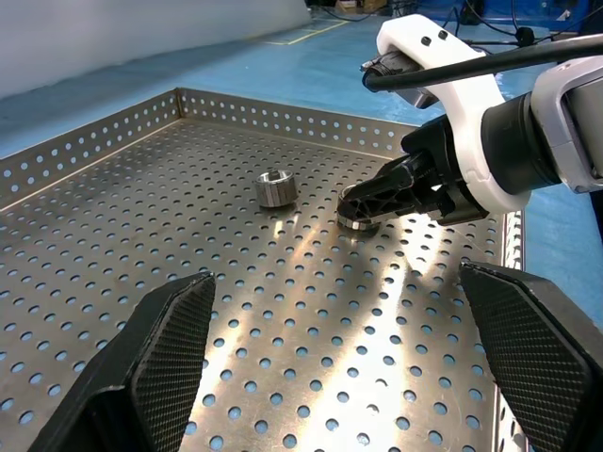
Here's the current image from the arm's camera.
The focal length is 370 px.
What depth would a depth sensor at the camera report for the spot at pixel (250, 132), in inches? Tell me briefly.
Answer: The spot at pixel (250, 132) sits about 16.7 inches away.
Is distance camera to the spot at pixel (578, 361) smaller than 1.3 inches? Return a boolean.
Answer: false
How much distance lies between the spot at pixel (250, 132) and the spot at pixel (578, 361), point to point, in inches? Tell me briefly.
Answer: Close to 15.7 inches.
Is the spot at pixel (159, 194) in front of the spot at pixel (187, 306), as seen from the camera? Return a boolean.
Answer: false
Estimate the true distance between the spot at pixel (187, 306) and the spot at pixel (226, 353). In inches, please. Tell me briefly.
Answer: I'd say 4.7 inches.
